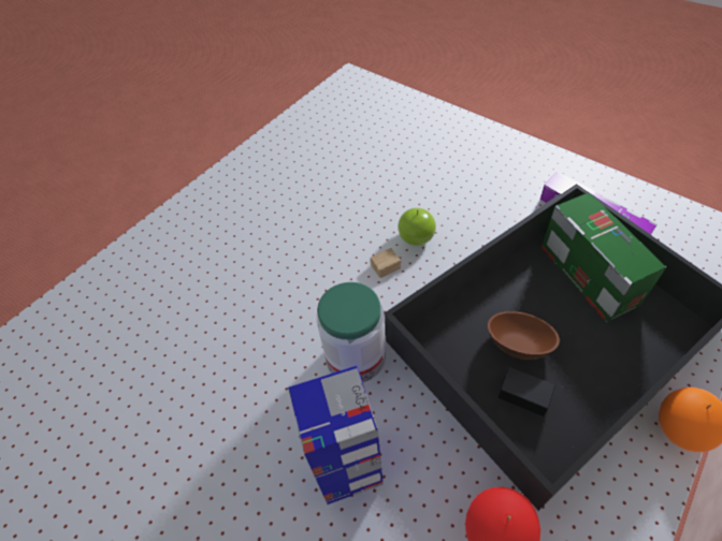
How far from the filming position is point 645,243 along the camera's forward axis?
2.534ft

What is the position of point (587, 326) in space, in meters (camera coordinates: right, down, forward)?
(0.336, 0.084, 0.759)

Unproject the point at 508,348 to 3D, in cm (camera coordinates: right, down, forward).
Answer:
(19.6, 10.4, 68.7)

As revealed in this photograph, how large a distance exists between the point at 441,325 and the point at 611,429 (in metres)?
0.27

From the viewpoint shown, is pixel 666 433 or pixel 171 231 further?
pixel 171 231

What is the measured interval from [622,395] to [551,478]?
0.16 meters

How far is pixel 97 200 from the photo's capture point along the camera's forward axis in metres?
1.99

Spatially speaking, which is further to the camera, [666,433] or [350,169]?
[350,169]

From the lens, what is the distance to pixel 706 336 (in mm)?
658

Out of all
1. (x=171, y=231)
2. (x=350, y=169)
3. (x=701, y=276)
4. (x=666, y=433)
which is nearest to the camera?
(x=666, y=433)

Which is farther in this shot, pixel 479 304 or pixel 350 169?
pixel 350 169

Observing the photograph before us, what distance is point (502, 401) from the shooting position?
2.295ft

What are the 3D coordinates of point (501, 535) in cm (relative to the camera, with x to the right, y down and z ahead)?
(14.6, 27.6, 54.0)

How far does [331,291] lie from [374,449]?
0.682ft

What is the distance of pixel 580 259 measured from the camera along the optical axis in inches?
30.05

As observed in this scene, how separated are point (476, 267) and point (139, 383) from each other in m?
0.51

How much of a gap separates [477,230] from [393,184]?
0.18 metres

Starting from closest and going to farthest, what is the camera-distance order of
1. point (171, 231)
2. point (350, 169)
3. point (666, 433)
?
point (666, 433), point (171, 231), point (350, 169)

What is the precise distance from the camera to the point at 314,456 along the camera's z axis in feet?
1.64

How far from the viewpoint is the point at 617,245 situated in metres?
0.72

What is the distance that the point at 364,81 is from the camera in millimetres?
1164

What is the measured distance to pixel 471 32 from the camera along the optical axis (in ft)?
8.42

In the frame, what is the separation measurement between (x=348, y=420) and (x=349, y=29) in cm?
251.7
